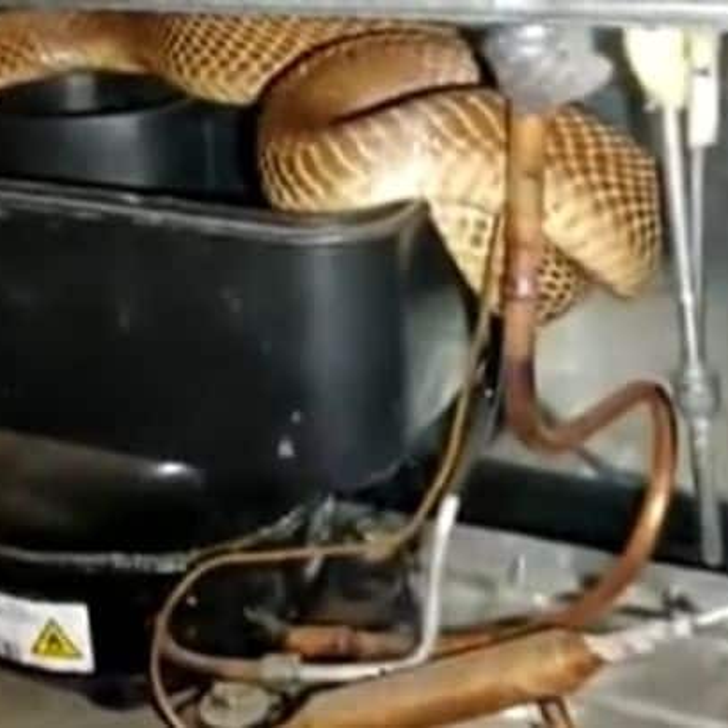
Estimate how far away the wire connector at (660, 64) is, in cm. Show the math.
Edge pixels: (657, 27), (656, 110)
Real size: about 2.5 cm
Size in pixels = sqrt((657 - 656)^2 + (110 - 27)^2) = 83 px
Focal length: about 1890 px
Depth = focal length * real size / size in pixels = 1890 * 2.5 / 83 = 56.9 cm
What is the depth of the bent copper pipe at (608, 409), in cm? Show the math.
Edge pixels: (514, 104), (602, 618)
Real size: about 19.0 cm
Size in pixels = sqrt((602 - 514)^2 + (618 - 104)^2) = 521 px
Depth = focal length * real size / size in pixels = 1890 * 19.0 / 521 = 68.9 cm
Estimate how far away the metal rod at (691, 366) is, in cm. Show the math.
Edge pixels: (677, 108), (709, 565)
Real size: about 16.0 cm
Size in pixels = sqrt((709 - 677)^2 + (565 - 108)^2) = 458 px
Depth = focal length * real size / size in pixels = 1890 * 16.0 / 458 = 66.0 cm
